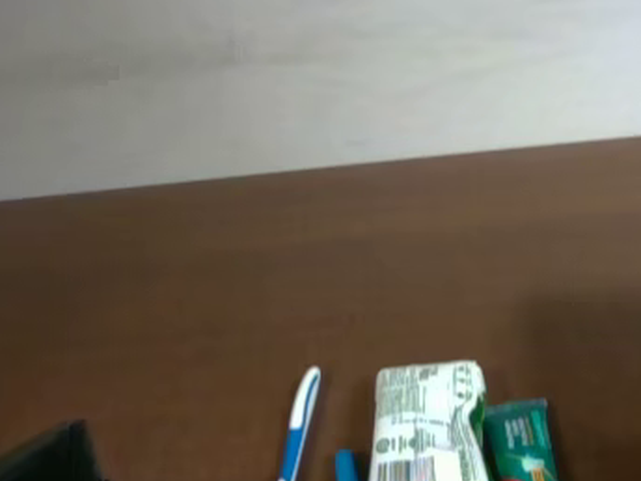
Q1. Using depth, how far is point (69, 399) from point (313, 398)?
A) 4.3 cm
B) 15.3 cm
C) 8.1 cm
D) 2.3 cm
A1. B

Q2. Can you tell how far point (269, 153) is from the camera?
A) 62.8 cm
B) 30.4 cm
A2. A

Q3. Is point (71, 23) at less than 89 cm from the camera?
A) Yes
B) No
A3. A

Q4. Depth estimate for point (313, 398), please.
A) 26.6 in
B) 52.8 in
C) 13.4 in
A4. C

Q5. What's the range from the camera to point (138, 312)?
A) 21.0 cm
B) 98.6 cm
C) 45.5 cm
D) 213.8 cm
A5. C

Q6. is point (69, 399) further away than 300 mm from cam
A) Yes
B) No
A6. A

